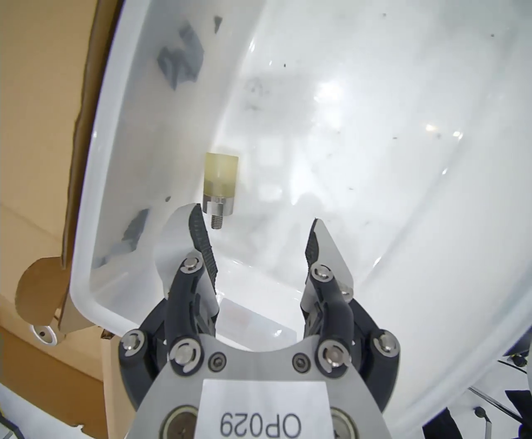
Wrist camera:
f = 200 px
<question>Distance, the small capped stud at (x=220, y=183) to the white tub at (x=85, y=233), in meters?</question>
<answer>0.085 meters.</answer>
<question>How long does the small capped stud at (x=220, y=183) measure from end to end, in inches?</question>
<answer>2.3 inches.</answer>
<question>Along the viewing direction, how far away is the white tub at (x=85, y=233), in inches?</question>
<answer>3.4 inches.</answer>
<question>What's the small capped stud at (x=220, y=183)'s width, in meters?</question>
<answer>0.024 meters.</answer>
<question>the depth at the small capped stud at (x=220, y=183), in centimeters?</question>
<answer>14.7 centimeters.</answer>
